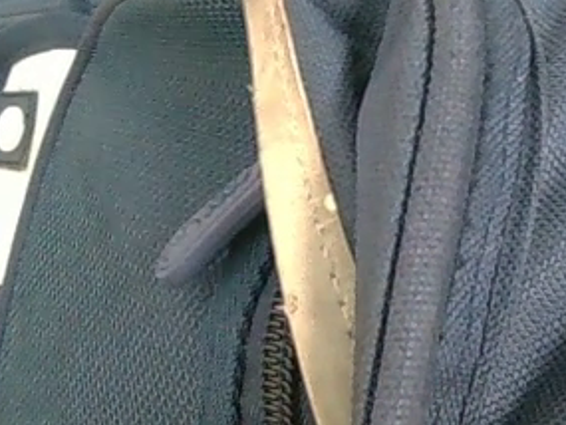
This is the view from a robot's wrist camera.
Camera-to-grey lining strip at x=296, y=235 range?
Somewhere near 0.098m.
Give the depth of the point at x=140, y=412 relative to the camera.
That's 0.135m.
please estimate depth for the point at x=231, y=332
The camera is 0.126m from the point at x=231, y=332.
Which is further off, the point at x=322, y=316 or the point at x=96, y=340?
the point at x=96, y=340
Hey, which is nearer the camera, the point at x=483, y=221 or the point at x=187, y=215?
The point at x=483, y=221, by the look of it.
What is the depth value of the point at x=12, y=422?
Looks like 0.152m.
